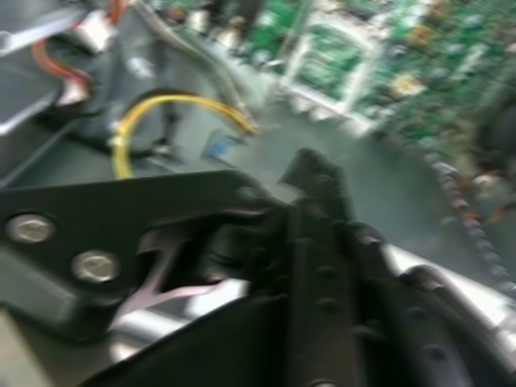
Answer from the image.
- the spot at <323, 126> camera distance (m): 0.299
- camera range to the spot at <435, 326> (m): 0.091
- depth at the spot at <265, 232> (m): 0.115
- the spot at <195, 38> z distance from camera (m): 0.304
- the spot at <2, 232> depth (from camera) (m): 0.074
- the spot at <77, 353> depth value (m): 0.073
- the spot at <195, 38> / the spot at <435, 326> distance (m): 0.260
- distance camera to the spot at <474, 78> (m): 0.297
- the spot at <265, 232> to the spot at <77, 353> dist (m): 0.054
